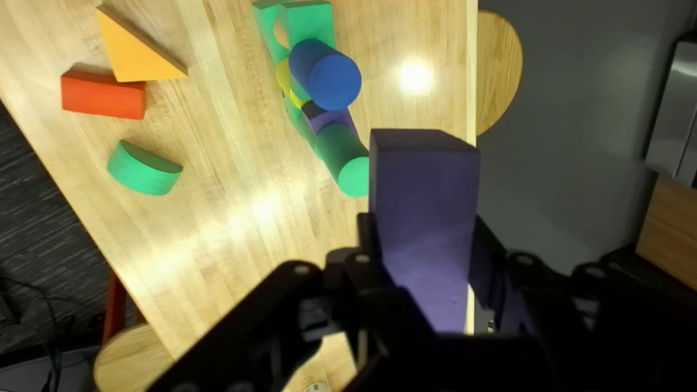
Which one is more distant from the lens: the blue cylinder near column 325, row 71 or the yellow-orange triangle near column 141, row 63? the yellow-orange triangle
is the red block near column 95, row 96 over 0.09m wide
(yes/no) no
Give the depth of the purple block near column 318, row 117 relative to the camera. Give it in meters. 0.361m
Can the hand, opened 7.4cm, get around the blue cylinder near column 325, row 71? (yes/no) yes
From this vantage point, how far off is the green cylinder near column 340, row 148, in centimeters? 32.8cm
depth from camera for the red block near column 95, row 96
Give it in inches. 16.7in
